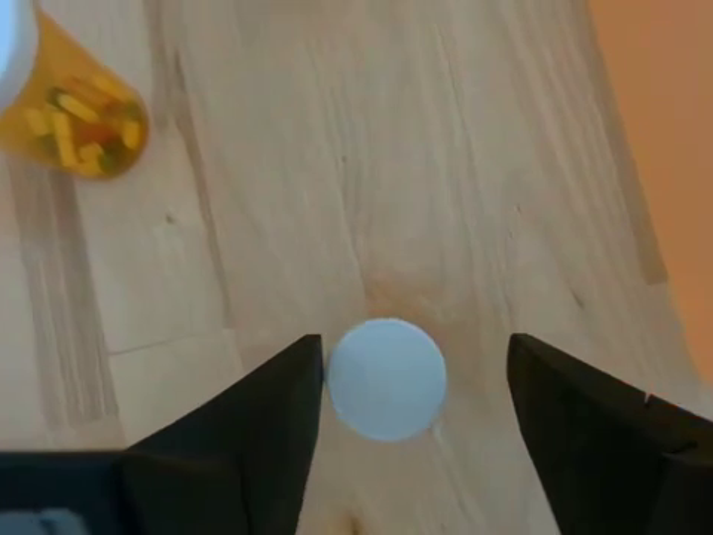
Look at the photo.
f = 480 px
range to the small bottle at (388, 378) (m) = 0.108
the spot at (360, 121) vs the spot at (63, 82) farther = spot at (360, 121)
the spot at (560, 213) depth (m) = 0.163
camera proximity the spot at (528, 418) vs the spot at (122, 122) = spot at (528, 418)
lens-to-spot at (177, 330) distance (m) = 0.171
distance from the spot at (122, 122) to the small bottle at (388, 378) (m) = 0.127
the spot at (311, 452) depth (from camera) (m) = 0.095
